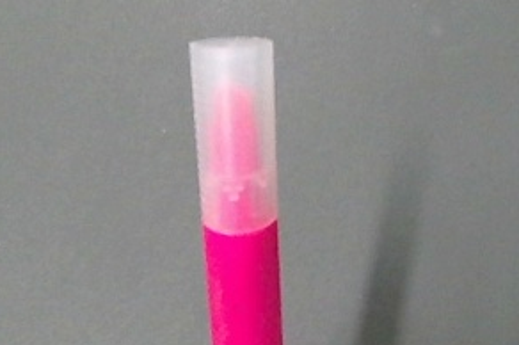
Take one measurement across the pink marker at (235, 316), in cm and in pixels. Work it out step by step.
True size ≈ 1.4 cm
Opposite edges: (210, 317), (279, 315)
Size in pixels = √((279 - 210)² + (317 - 315)²) = 69 px
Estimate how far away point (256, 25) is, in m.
0.330
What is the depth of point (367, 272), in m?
0.285
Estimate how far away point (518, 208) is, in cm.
29.8
